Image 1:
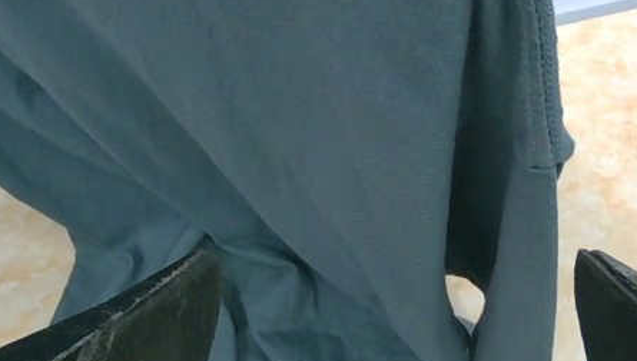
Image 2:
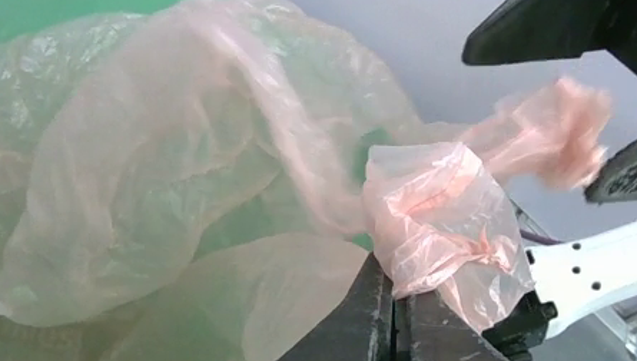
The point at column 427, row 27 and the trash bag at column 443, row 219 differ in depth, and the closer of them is the trash bag at column 443, row 219.
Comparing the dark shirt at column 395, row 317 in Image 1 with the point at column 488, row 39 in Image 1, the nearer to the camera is the point at column 488, row 39 in Image 1.
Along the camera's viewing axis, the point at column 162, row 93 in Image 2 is 0.192 m out.
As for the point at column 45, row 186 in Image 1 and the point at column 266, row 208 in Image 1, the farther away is the point at column 45, row 186 in Image 1.
